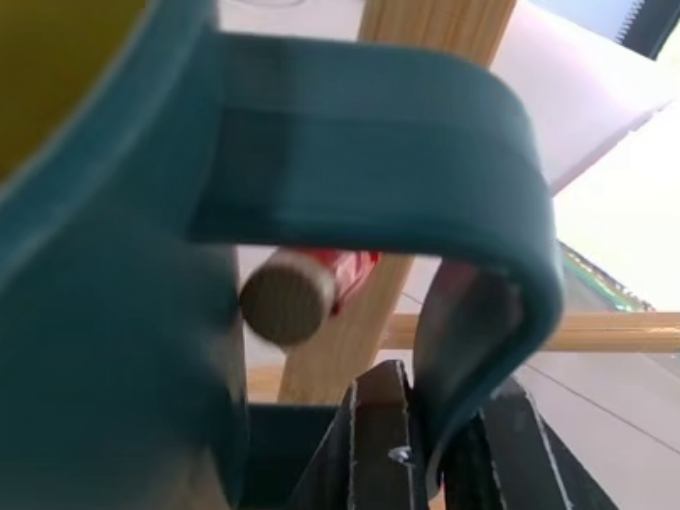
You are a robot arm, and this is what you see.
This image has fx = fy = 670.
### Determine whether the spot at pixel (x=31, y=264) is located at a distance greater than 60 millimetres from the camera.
nope

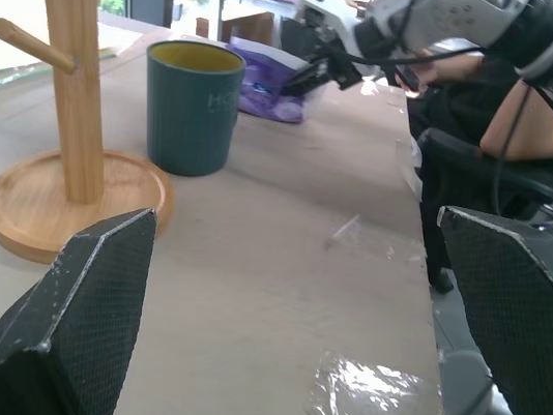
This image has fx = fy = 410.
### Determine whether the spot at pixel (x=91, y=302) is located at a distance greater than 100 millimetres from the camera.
nope

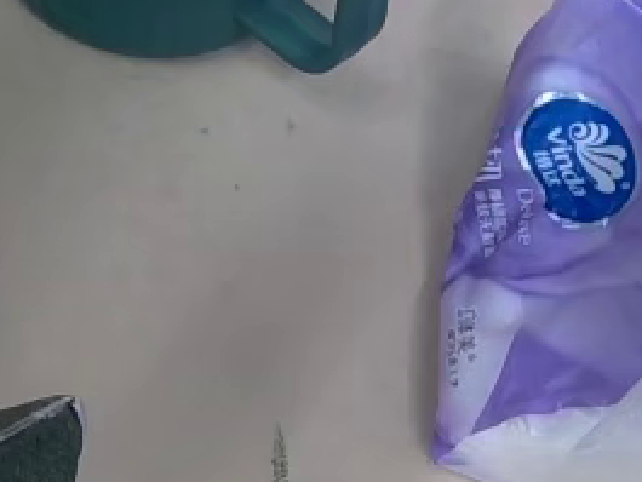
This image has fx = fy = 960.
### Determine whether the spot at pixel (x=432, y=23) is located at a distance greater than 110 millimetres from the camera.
yep

